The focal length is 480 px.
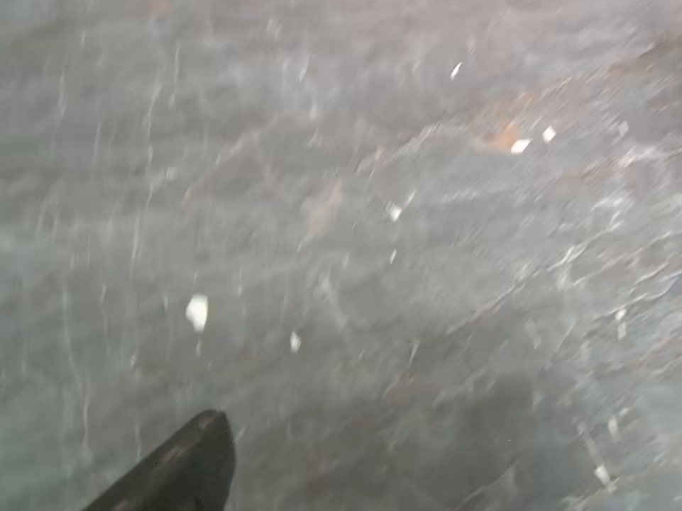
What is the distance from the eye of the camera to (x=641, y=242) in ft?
0.513

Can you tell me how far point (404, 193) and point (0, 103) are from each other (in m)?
0.174

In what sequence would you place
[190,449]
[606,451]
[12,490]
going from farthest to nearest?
[12,490] → [606,451] → [190,449]

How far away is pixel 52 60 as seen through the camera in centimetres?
24.3

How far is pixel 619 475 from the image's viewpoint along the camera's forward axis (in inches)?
5.15

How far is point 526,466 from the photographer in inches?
5.40

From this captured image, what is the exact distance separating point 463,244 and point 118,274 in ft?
0.384

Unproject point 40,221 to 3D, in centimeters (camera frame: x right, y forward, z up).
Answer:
(-10.2, 20.3, 1.4)

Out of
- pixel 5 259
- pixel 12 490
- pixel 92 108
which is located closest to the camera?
pixel 12 490

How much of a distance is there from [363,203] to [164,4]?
153mm

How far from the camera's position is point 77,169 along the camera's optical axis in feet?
0.695

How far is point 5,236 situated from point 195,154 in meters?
0.065

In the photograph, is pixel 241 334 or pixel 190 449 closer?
pixel 190 449

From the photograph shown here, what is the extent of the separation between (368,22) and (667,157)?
0.500 ft

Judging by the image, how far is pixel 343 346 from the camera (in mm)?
162

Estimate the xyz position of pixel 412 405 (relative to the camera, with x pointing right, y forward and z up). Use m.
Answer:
(0.023, 0.151, -0.042)

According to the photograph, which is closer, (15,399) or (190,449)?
(190,449)

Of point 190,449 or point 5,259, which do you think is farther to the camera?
point 5,259

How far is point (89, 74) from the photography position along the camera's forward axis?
0.774ft

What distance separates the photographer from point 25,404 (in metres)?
0.174

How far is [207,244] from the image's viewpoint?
0.614ft

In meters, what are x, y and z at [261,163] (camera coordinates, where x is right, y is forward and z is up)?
(-0.029, 0.200, 0.035)

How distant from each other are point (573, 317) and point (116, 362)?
144 millimetres
